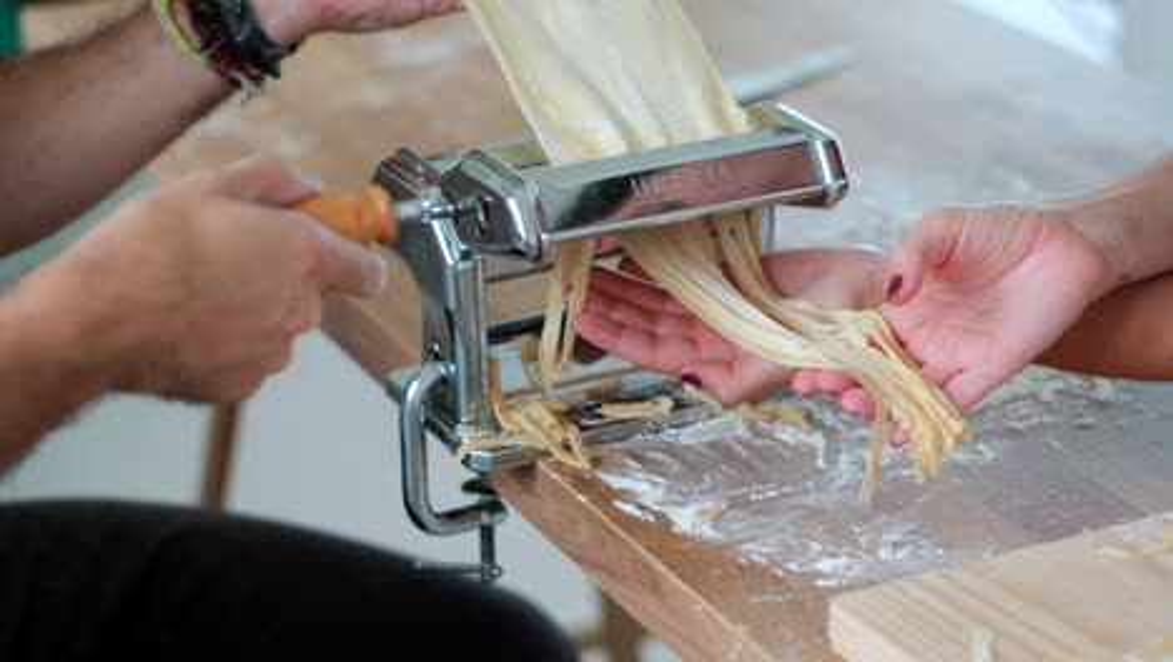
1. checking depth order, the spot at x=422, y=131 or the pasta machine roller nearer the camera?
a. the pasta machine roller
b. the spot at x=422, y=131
a
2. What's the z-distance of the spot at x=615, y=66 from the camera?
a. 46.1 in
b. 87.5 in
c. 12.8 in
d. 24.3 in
a
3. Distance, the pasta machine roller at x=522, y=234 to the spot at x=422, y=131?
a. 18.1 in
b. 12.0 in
a
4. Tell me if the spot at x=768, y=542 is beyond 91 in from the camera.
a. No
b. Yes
a
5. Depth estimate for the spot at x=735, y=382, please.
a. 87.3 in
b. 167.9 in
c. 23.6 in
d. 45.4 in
d
